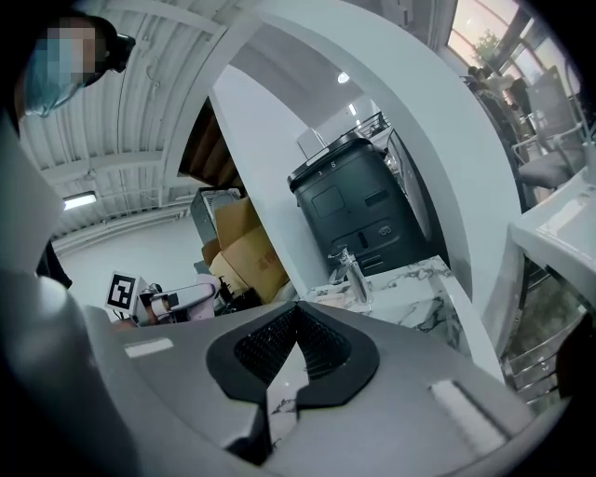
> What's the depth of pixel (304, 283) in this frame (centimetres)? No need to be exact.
84
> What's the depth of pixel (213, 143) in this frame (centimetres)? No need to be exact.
153
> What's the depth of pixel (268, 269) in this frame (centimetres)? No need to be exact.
93
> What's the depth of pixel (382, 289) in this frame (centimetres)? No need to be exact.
35
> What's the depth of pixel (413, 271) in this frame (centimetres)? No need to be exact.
30
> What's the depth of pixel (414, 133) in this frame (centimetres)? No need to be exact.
27
